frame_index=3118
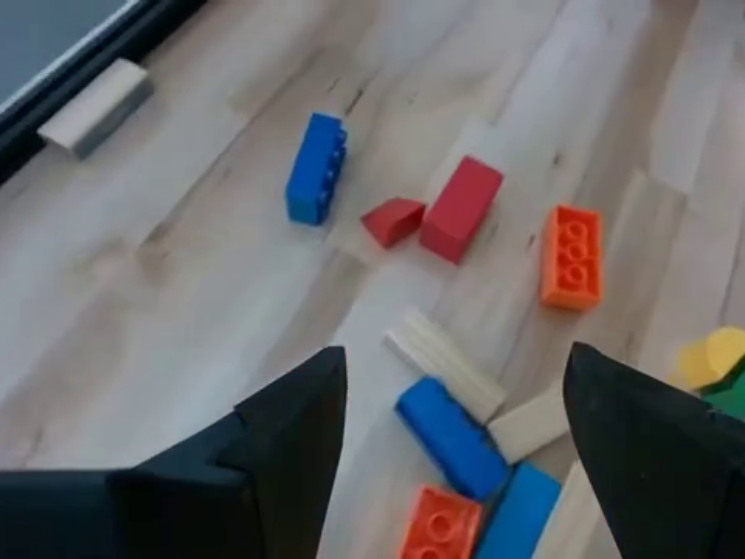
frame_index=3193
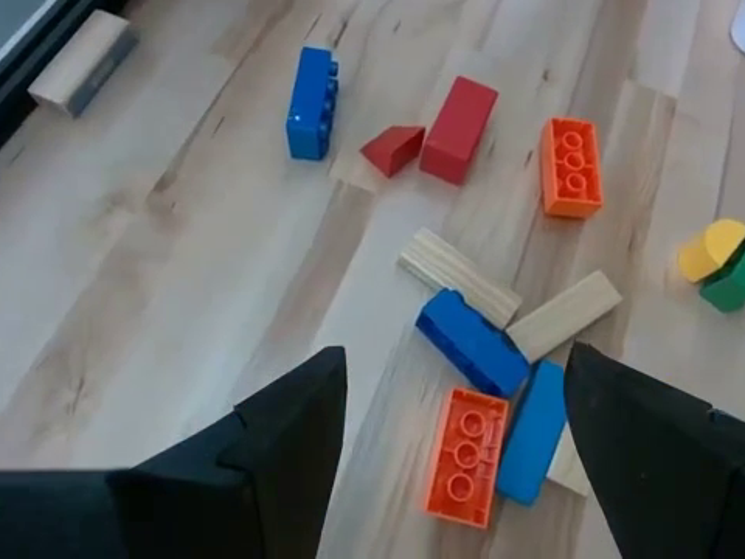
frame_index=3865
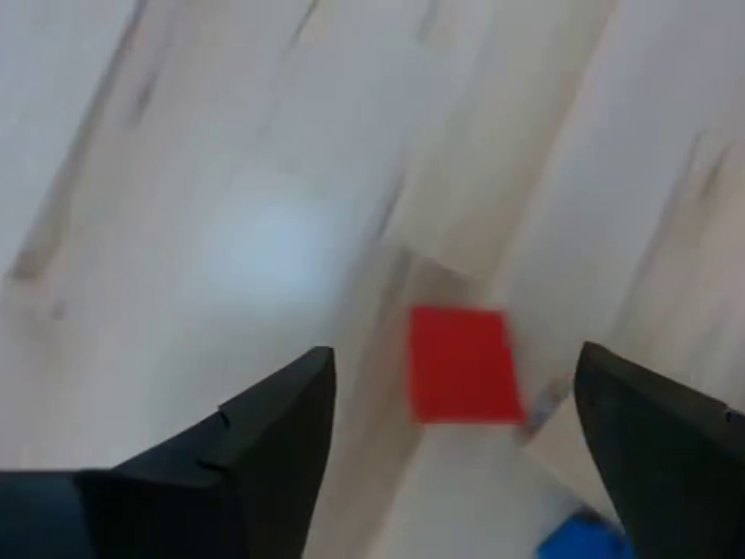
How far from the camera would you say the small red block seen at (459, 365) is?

15.3 centimetres

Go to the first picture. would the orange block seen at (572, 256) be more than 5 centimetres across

No

